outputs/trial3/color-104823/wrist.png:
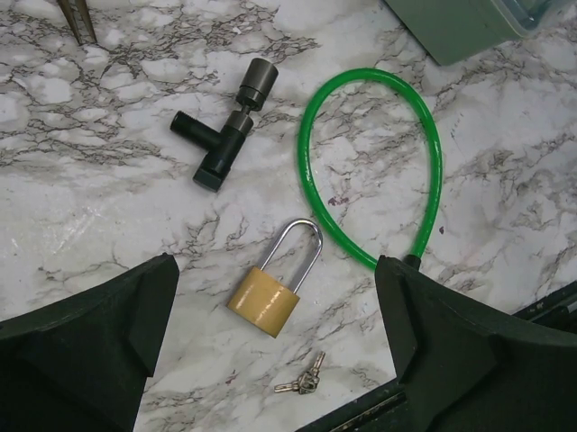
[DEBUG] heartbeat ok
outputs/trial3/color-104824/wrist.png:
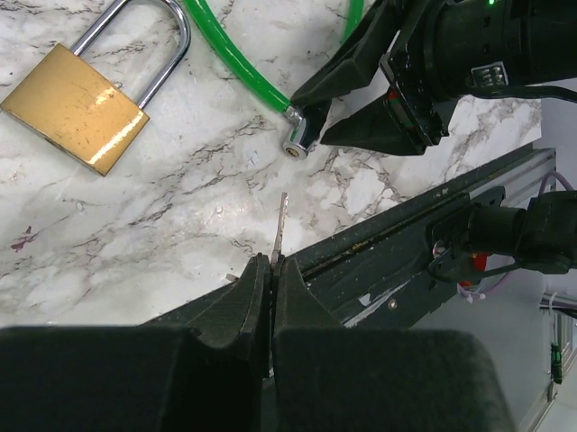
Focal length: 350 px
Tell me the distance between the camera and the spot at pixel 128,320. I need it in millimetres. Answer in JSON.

{"answer_mm": 231}

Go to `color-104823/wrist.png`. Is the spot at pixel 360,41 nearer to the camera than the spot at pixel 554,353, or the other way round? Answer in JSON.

{"answer": "spot at pixel 554,353"}

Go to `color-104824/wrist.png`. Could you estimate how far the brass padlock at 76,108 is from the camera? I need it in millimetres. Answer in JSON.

{"answer_mm": 187}

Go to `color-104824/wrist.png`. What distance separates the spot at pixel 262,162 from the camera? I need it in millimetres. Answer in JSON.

{"answer_mm": 279}

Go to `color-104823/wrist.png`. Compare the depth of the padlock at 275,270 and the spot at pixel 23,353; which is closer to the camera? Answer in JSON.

{"answer": "spot at pixel 23,353"}

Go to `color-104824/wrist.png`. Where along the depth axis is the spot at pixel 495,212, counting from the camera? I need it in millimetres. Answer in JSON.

{"answer_mm": 447}

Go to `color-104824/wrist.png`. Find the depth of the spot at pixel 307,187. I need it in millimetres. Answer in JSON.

{"answer_mm": 309}

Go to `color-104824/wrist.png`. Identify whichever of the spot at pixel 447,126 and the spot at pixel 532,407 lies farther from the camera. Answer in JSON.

{"answer": "spot at pixel 532,407"}

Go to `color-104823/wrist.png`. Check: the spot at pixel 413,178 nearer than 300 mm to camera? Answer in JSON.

{"answer": false}

